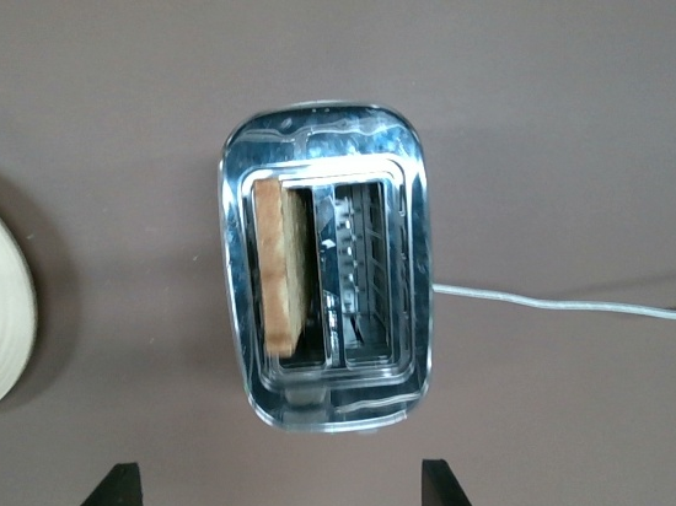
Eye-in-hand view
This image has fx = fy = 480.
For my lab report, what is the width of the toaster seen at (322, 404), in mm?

153

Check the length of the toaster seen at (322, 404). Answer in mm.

248

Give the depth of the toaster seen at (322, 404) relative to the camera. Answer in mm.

375

